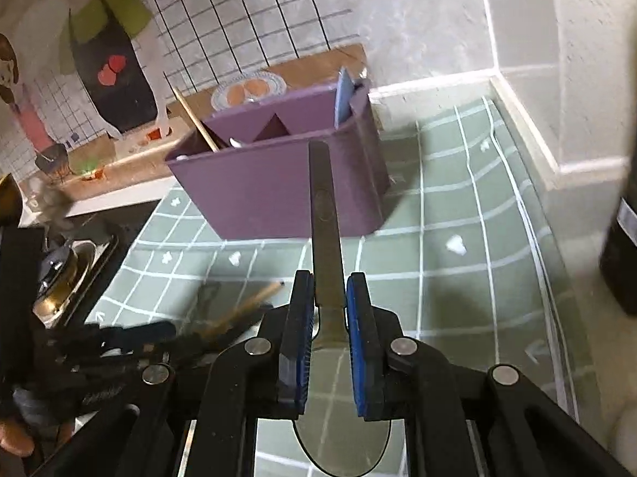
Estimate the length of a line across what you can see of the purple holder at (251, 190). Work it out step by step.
Actual size ≈ 13.1 cm
Opposite edges: (260, 101), (293, 237)
Apparent size = sqrt((293 - 260)^2 + (237 - 101)^2) = 140 px
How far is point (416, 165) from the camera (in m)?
0.33
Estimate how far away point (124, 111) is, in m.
0.47
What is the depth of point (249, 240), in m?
0.32
